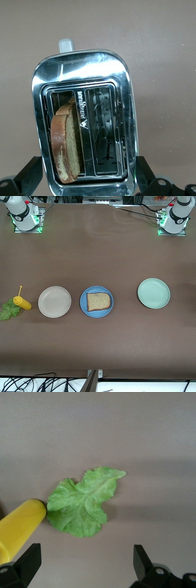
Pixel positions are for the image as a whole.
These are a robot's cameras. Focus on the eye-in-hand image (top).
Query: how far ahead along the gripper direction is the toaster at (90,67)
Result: About 69 millimeters
